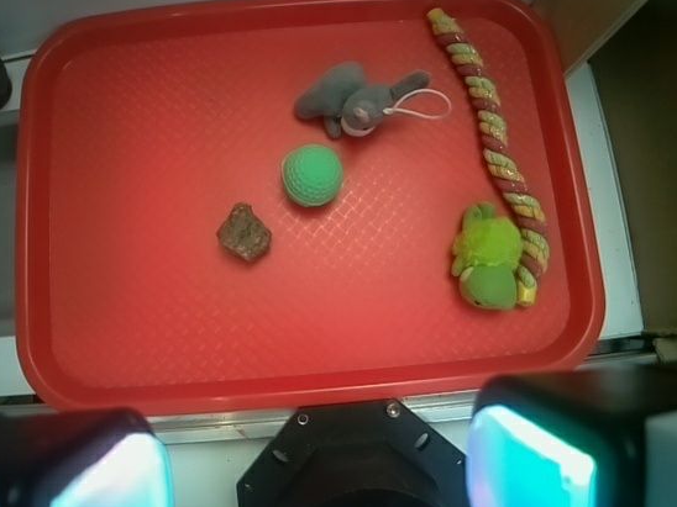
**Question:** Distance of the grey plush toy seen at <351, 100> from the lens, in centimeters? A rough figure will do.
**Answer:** 27 centimeters.

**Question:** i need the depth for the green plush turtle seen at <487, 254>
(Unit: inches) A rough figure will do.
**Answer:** 11 inches.

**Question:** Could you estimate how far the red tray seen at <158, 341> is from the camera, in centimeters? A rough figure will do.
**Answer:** 28 centimeters.

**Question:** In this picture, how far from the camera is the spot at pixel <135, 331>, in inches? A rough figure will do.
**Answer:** 11 inches.

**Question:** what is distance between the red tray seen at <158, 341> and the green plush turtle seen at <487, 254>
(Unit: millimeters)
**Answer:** 234 millimeters.

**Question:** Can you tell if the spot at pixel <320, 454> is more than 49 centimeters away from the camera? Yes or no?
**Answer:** No.

